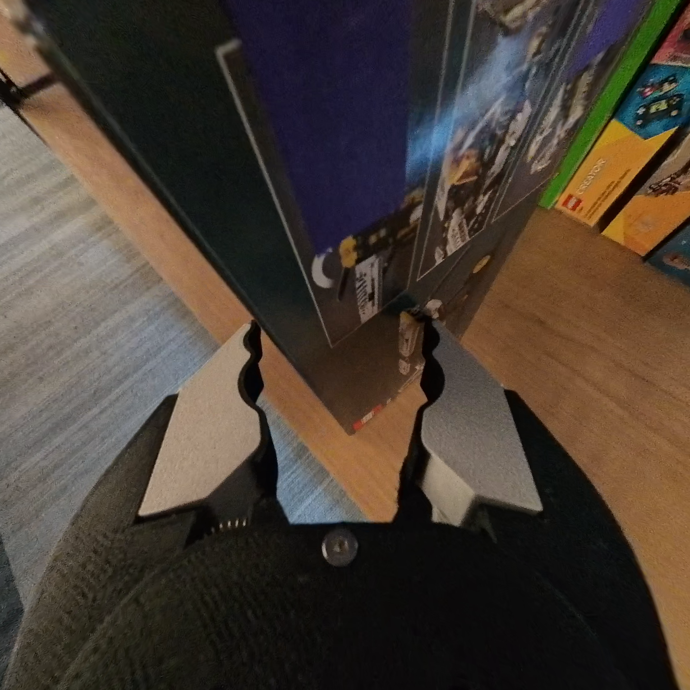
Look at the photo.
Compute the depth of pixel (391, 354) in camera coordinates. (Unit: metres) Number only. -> 0.156
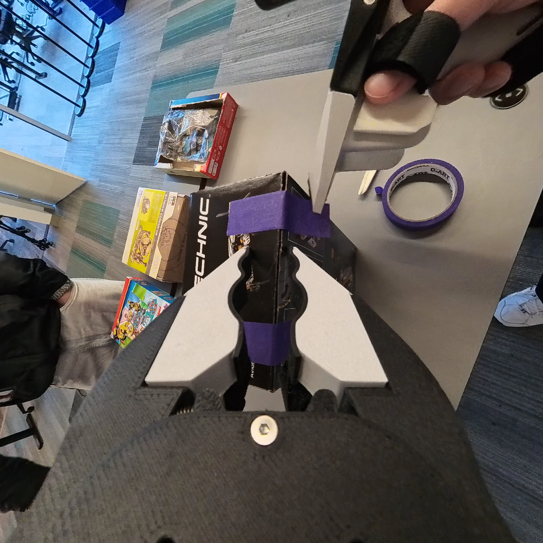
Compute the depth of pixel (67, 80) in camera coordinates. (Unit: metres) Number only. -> 3.225
